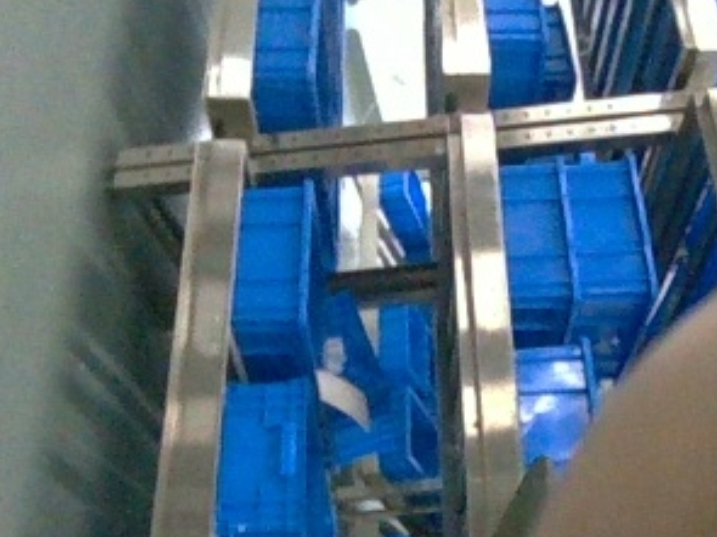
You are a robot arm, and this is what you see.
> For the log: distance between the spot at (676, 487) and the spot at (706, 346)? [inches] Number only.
0.4
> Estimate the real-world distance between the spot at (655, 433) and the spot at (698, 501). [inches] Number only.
0.3
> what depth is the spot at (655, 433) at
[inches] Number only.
2.7
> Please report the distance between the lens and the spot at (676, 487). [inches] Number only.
2.5
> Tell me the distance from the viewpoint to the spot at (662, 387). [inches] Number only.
2.8
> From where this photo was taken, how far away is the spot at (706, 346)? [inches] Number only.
2.7
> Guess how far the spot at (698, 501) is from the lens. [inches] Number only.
2.4
